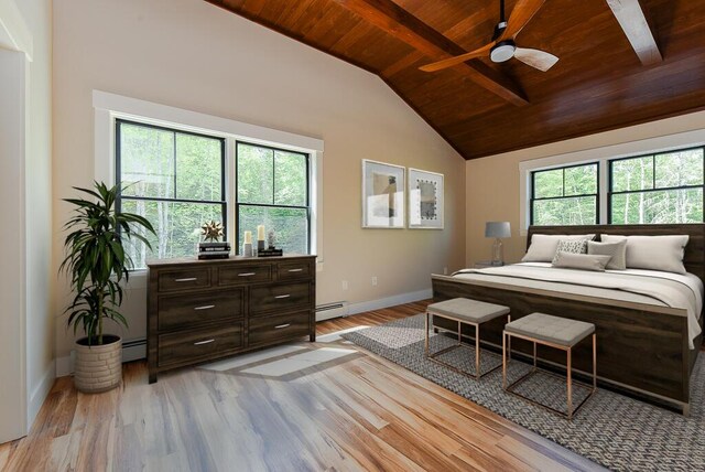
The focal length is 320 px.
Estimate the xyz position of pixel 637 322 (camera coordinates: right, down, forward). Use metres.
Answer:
(1.85, 0.56, 2.06)

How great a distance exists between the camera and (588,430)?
1757 mm

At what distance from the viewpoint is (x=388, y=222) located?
15.2 ft

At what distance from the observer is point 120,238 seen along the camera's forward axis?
2.31 m

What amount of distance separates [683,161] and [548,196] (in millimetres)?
1471

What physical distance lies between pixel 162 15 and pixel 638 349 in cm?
458

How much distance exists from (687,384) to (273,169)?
377cm

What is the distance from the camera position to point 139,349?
2770 mm

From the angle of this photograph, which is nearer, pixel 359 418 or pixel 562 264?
pixel 359 418

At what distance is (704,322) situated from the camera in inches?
121

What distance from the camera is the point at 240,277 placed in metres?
2.72

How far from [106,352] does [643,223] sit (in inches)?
225

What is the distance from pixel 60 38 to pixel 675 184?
20.8ft

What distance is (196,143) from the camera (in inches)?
123

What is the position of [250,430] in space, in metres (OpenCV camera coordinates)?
(-0.58, 1.10, 1.79)

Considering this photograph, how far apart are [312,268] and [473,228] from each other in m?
3.71

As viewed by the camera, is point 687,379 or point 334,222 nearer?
point 687,379

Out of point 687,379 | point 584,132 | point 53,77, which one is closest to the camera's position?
point 687,379

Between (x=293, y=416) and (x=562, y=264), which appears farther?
(x=562, y=264)

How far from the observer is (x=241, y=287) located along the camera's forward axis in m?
2.73

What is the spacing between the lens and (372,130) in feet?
14.7

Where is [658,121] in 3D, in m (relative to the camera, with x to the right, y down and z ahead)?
(3.65, -1.36, 3.78)

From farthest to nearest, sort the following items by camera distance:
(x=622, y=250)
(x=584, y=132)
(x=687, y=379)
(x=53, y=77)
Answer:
(x=584, y=132) → (x=622, y=250) → (x=53, y=77) → (x=687, y=379)
